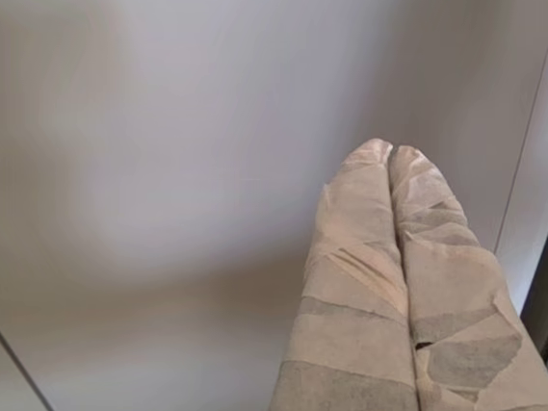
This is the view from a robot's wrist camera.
> Estimate, in the real 3D scene, the distance from point <71, 4> to point <534, 116>. Give it in centimetres.
37.1 centimetres.
> Tell me the distance between the camera and point <347, 116>. Give it in centimetres.
43.8 centimetres.
> Ranking point <535, 0> and point <40, 393> by distance from the camera, which comes out farther?
Point <40, 393>.
> Along the viewing direction, how far away is point <10, 161>, in centimetres?
37.1 centimetres.
> Find the depth of point <71, 4>. Give it in centimetres.
32.1 centimetres.
> Give the 3D distance separating point <10, 161> and point <40, 393>. Give it in centimetres.
24.3 centimetres.
